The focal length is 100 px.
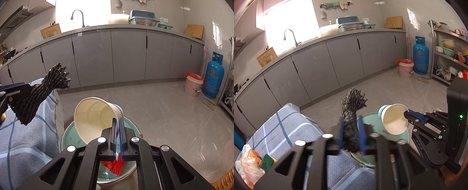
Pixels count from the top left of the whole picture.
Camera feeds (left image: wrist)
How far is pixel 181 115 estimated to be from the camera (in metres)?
0.780

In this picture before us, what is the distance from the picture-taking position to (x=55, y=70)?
0.438ft

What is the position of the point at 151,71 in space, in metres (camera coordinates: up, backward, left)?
(0.311, -1.186, -0.446)

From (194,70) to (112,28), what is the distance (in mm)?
1502

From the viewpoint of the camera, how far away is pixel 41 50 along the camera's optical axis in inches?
31.47

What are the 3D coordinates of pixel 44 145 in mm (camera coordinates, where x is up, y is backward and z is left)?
(-101, -137, 147)

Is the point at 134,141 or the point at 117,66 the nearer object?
the point at 134,141

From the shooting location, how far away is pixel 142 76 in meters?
1.216

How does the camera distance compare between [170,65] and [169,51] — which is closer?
[169,51]

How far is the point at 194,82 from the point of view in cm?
88.1

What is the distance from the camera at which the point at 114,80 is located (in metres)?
1.183

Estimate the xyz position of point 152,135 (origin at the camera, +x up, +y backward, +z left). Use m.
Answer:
(-0.301, -0.646, -0.267)

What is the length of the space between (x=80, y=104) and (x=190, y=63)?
1.721m

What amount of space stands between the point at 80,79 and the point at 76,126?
1075 mm

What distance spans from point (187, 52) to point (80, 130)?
63.83 inches

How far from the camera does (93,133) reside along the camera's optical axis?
13.6 centimetres

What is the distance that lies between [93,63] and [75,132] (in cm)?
90.1

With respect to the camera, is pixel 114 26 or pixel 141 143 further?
pixel 114 26

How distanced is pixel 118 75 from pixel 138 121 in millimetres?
618

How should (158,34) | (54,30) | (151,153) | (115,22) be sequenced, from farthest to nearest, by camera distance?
(54,30) > (158,34) > (115,22) > (151,153)

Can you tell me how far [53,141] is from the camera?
0.177 m

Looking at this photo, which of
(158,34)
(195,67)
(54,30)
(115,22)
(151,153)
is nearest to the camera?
(151,153)

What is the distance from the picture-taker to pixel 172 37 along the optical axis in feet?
3.119
